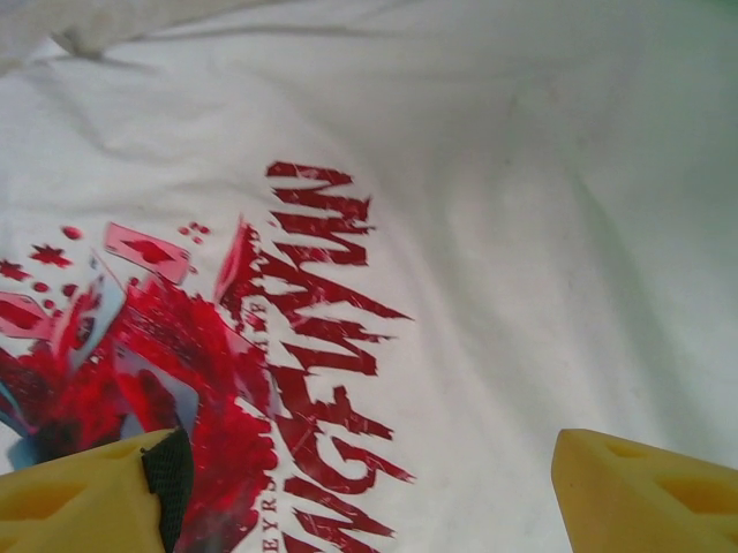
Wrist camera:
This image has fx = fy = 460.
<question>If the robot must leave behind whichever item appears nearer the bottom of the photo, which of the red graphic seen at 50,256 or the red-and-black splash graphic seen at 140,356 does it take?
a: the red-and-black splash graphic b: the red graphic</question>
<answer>b</answer>
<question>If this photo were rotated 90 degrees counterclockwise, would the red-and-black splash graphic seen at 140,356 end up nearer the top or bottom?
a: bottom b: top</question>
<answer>a</answer>
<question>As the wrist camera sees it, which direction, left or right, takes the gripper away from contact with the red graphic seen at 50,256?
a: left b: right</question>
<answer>b</answer>
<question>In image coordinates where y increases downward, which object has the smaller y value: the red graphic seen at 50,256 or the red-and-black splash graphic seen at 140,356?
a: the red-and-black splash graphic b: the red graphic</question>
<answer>b</answer>
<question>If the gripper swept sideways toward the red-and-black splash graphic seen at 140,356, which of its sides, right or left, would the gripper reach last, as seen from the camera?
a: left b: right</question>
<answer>a</answer>
